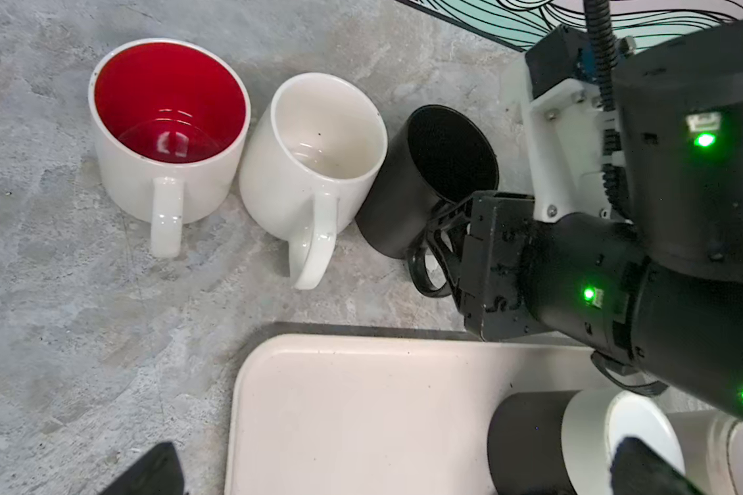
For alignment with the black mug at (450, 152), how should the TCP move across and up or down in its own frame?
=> 0.048 metres right, 0.035 metres down
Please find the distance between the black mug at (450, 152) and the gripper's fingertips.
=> 0.280 metres
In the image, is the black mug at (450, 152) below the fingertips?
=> no
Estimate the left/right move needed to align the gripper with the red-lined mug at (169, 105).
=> 0.150 metres left
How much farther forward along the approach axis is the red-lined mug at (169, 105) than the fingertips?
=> 0.240 metres
